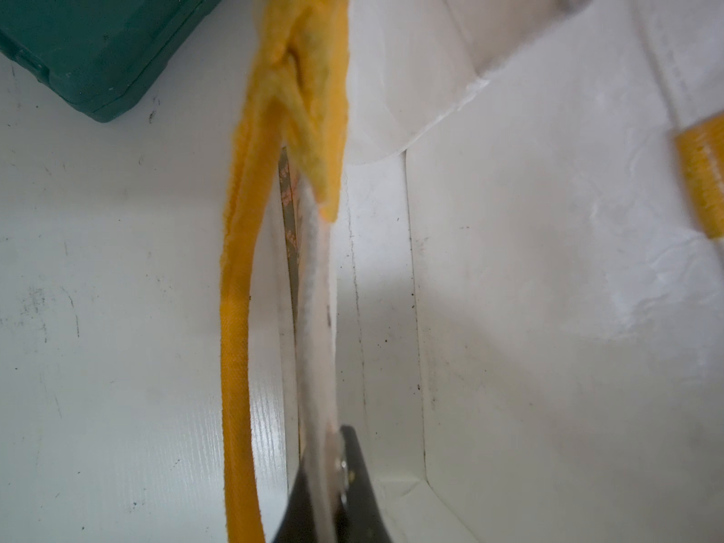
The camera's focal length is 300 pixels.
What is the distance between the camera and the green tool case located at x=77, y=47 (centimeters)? 17.4 centimeters
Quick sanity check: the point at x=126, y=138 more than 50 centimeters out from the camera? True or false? false
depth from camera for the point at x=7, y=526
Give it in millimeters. 202 millimeters
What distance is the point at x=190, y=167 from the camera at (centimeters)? 24.3 centimeters
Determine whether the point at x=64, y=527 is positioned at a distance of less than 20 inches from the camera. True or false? true
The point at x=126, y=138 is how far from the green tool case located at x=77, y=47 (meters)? 0.063 meters
